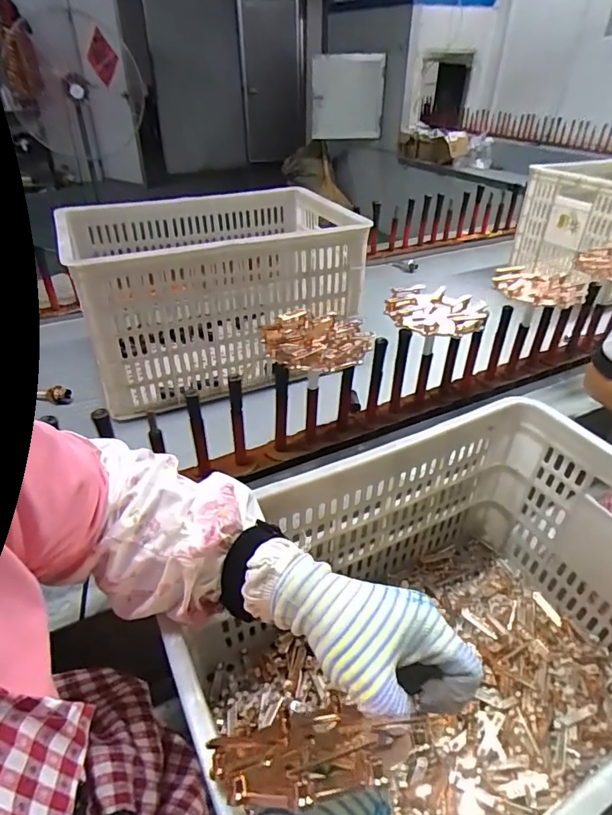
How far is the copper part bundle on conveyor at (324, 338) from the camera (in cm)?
61.9
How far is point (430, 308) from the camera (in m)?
0.689
